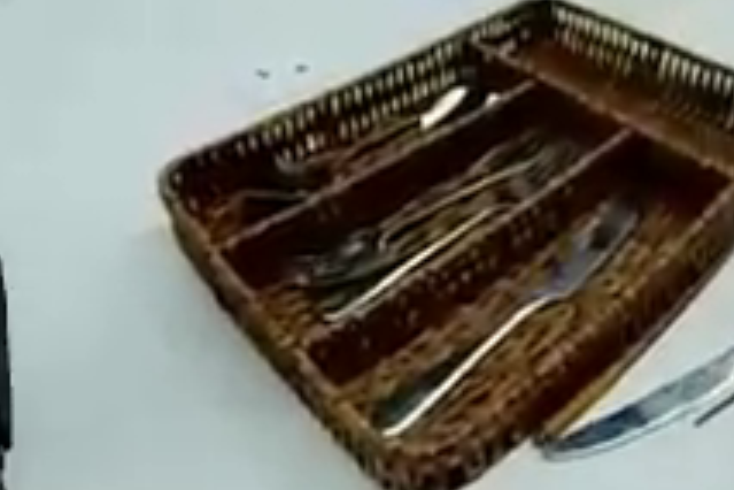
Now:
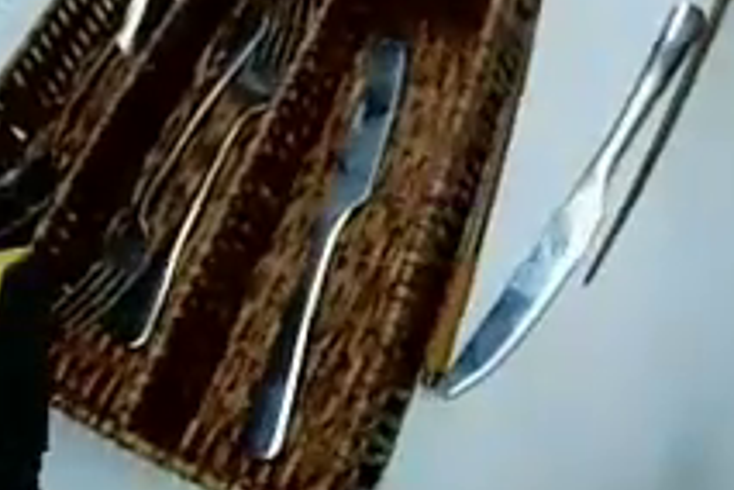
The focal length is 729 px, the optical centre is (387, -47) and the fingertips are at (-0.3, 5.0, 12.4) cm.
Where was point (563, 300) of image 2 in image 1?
[674, 429]
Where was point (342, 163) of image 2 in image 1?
[557, 268]
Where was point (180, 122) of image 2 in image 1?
[445, 192]
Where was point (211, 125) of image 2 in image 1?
[469, 204]
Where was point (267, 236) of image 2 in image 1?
[474, 292]
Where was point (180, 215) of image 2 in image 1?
[413, 251]
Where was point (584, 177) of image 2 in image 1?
[730, 354]
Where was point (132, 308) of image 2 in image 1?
[338, 294]
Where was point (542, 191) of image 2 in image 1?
[695, 351]
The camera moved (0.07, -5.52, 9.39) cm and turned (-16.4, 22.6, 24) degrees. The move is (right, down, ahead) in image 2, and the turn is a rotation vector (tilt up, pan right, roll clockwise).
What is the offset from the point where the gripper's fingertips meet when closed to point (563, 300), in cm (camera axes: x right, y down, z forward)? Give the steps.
Match in image 1: (674, 429)
Lens distortion: too large to triangulate
Estimated depth ≈ 26.8 cm
Right of the camera ≈ 7.2 cm
Down from the camera ≈ 14.1 cm
Offset = (right, down, depth) - fingertips = (7.2, 14.1, 26.8) - (-0.3, 5.0, 12.4) = (7.5, 9.1, 14.4) cm
Would the fingertips close on that exact spot? no
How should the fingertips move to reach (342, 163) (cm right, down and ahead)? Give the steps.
Match in image 1: (557, 268)
Lens distortion: too large to triangulate
Estimated depth ≈ 33.2 cm
Right of the camera ≈ -2.1 cm
Down from the camera ≈ 9.9 cm
Offset = (right, down, depth) - fingertips = (-2.1, 9.9, 33.2) - (-0.3, 5.0, 12.4) = (-1.8, 4.9, 20.8) cm
Would the fingertips close on that exact spot? no
